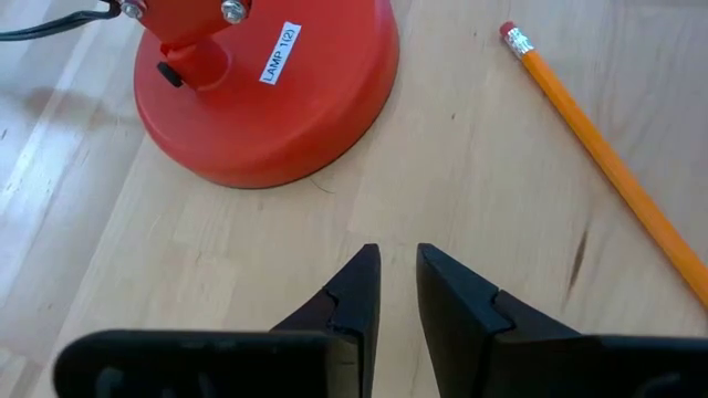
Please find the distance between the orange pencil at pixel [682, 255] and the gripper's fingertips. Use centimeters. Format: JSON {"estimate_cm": 11.1}
